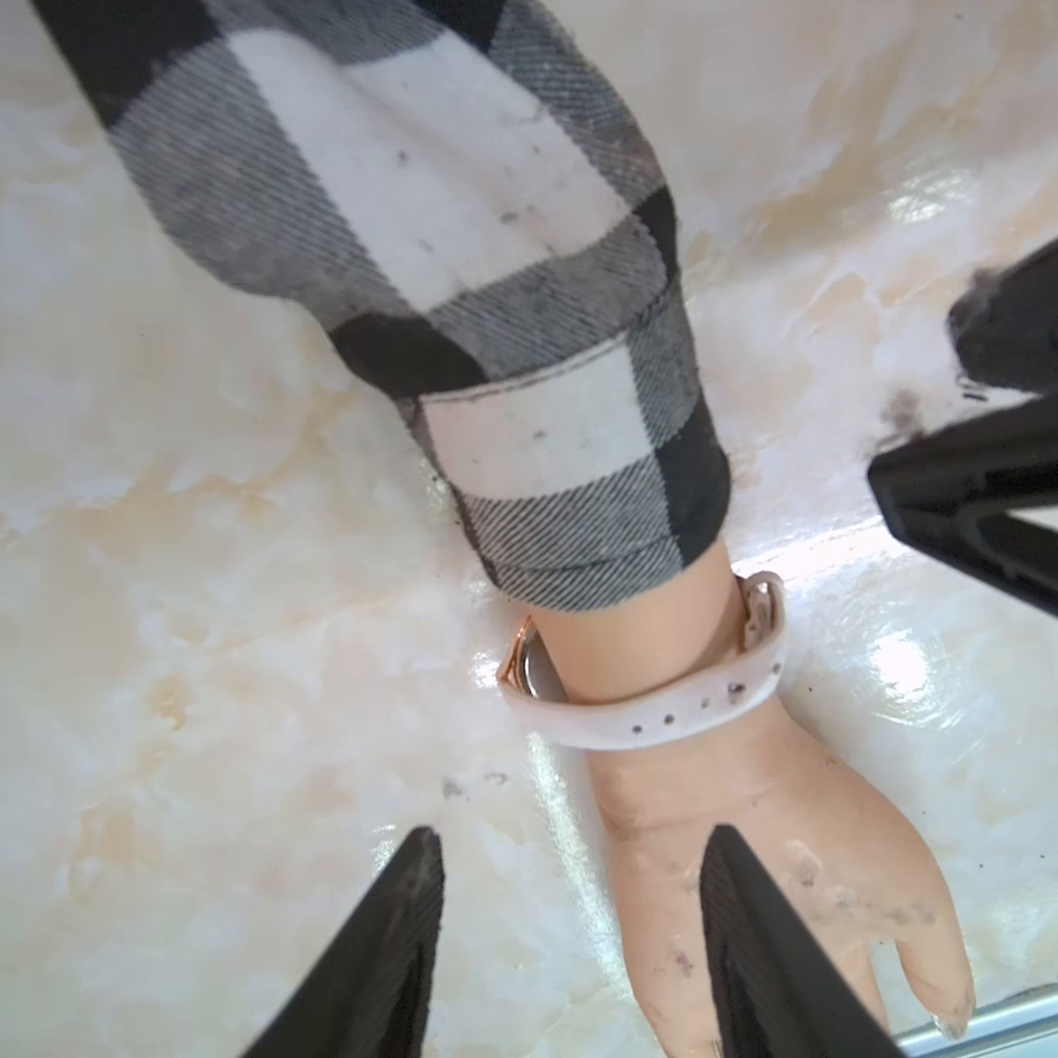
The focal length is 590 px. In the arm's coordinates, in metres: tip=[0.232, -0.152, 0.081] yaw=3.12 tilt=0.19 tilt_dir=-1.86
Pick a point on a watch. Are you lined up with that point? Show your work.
Watch: pixel (659, 719)
Spot straight below the gripper: (569, 640)
Offset right in the picture ≈ 0.017 m
Offset up in the picture ≈ 0.004 m
Picture right, in the arm's axes = (cos(yaw), sin(yaw)) = (cos(3.12), sin(3.12)) = (-1.000, 0.022)
Picture up, in the arm's axes = (-sin(yaw), cos(yaw)) = (-0.022, -1.000)
Move = offset right · picture right + offset up · picture up = 0.017 · (-1.000, 0.022) + 0.004 · (-0.022, -1.000) = (-0.017, -0.004) m
Target = tip + move = (0.232, -0.152) + (-0.017, -0.004) = (0.215, -0.156) m
Length of the move = √((-0.017)² + (-0.004)²) = 0.017 m
Lined up (within 0.02 m)? 0.017 < 0.02, so yes
